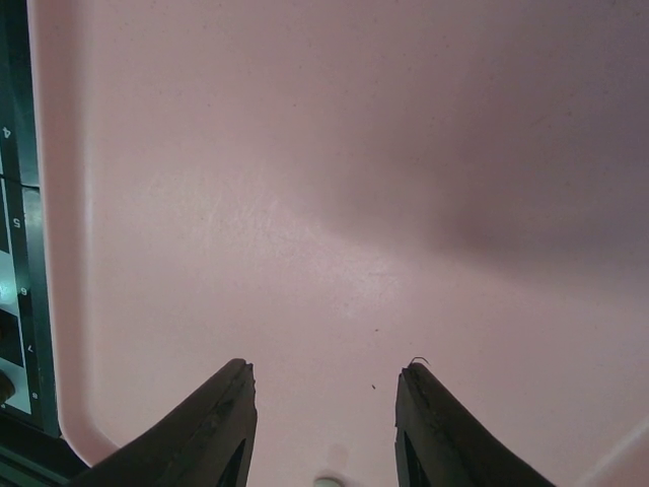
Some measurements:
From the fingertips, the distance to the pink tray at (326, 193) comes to 5.5 cm.
